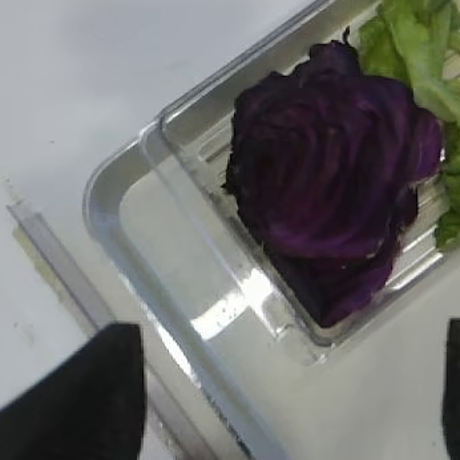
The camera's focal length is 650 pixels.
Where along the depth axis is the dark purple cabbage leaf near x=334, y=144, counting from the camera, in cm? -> 29.6
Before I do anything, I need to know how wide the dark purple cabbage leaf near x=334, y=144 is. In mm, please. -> 101
